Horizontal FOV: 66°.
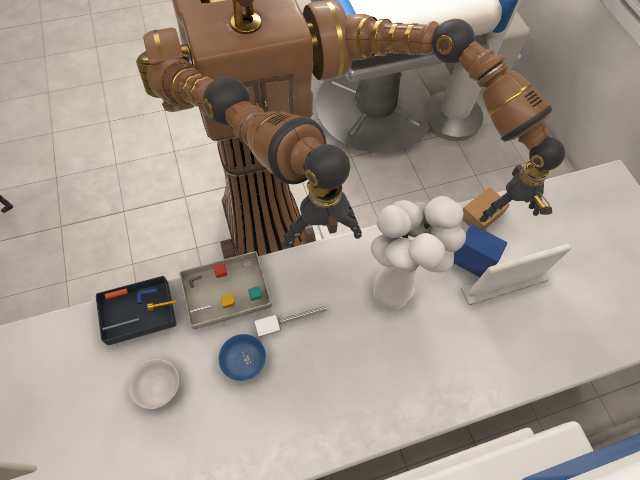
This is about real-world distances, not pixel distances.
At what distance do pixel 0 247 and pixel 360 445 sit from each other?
214.4 centimetres

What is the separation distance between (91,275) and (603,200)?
225.4 centimetres

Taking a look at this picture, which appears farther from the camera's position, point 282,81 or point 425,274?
point 425,274

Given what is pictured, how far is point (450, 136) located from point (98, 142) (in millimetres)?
2031

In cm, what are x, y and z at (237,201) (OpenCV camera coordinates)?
(-35.0, -16.3, 208.8)

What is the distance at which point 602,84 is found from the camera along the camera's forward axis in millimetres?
2511

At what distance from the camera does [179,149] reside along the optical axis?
9.220ft

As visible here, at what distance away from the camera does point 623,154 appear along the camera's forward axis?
2498mm

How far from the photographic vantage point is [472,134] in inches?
114.55

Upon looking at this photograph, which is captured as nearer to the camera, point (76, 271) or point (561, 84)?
point (76, 271)

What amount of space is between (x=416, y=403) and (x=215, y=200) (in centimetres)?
168.2

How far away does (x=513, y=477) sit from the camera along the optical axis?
1.241 feet

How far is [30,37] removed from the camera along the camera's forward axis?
124.85 inches

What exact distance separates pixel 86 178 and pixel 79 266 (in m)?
0.53

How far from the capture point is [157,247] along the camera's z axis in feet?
8.27

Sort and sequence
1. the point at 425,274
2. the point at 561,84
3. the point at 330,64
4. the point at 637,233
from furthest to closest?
the point at 561,84 → the point at 637,233 → the point at 425,274 → the point at 330,64

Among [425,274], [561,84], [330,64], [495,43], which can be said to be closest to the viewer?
[330,64]

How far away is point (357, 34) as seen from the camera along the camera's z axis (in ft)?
4.15

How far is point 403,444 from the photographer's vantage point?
1.31 meters

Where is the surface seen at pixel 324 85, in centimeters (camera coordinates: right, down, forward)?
(2.8, -95.3, 303.8)

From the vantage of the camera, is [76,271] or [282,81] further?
[76,271]

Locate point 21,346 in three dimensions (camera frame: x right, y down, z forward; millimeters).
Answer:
(-842, 300, 1390)

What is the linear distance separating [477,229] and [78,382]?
1.22 metres
